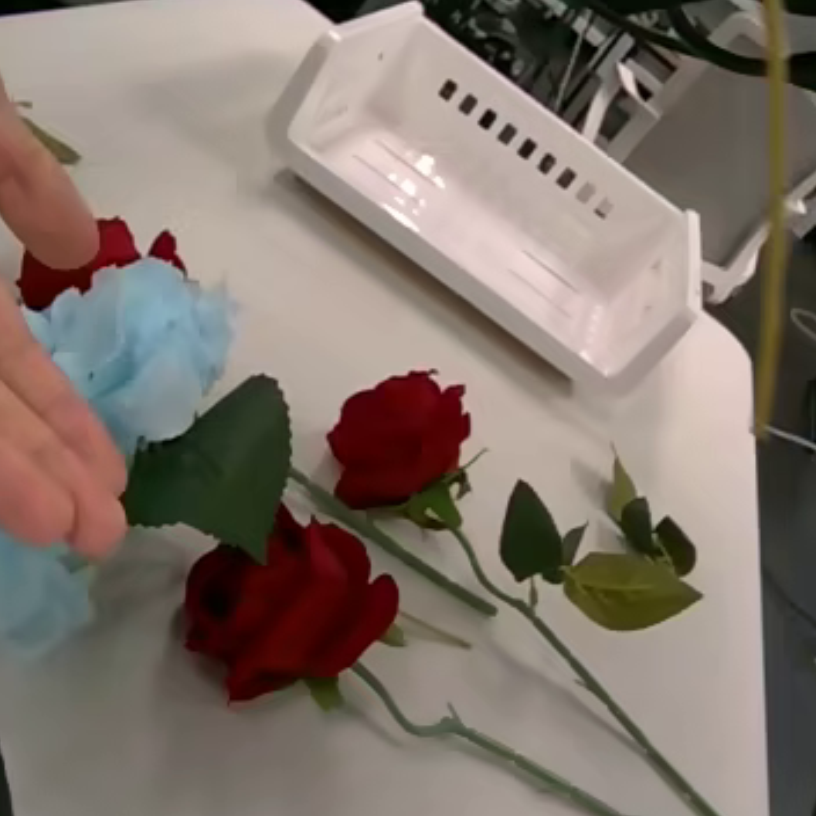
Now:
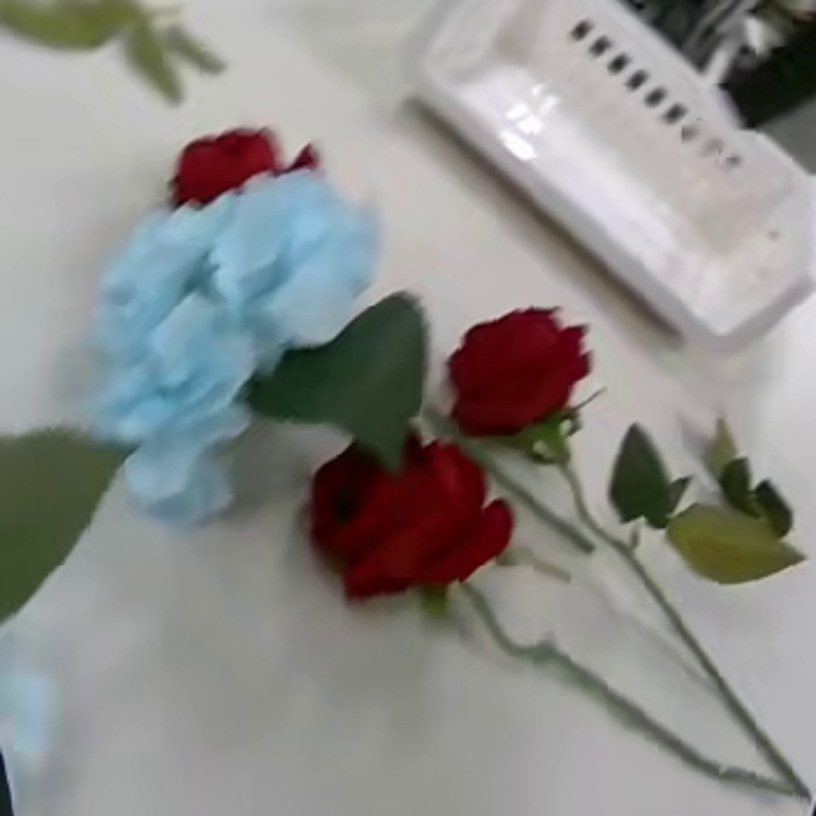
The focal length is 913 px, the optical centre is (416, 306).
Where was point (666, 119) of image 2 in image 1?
[539, 169]
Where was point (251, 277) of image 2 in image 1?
[98, 374]
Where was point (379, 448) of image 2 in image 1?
[244, 539]
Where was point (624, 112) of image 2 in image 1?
[498, 166]
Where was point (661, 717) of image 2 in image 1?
[577, 779]
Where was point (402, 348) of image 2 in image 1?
[260, 433]
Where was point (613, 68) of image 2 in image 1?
[483, 124]
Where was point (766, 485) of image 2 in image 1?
[666, 523]
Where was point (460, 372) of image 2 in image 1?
[339, 445]
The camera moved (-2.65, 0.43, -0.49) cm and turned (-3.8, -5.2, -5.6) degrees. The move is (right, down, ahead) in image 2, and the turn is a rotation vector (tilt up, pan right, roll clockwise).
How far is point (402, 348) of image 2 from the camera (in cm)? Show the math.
Match in image 1: (260, 433)
Lens distortion: small
Without the rotation = (260, 433) rotated by (3.8, 5.2, 5.6) degrees = (336, 359)
Shift in x = 336 - 402 = -66 px
Pixels from centre = 336 - 416 = -80 px
Depth = (focal length * move right - pixels from centre * move ahead) / shift = (913 * (-2.65) - (-80) * (-0.49)) / (-66) = (-2419.45 - 39.2) / (-66) = -2458.65 / (-66) = 37.3 cm
